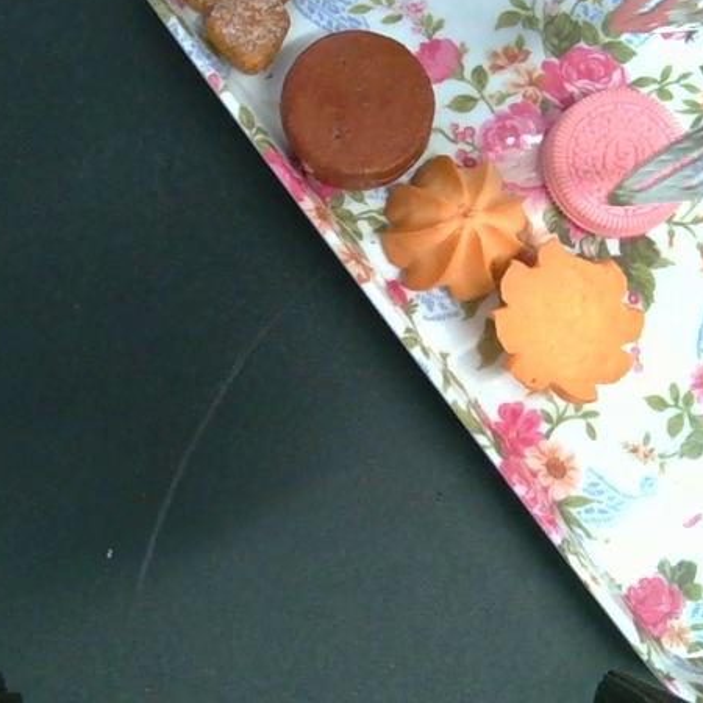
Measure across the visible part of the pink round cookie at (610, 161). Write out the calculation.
True span ≈ 4.6 cm
Opposite edges: (606, 238), (615, 88)
Span in the image = √((615 - 606)² + (238 - 88)²) = 150 px
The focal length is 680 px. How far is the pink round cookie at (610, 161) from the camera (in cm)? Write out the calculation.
Depth = focal length × true span / span in the image = 680 × 4.6 / 150 = 20.9 cm
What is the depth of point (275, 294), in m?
0.203
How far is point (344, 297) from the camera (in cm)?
20.4
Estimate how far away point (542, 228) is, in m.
0.206
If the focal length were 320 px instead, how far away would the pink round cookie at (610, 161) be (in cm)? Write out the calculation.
Depth = focal length × true span / span in the image = 320 × 4.6 / 150 = 9.8 cm
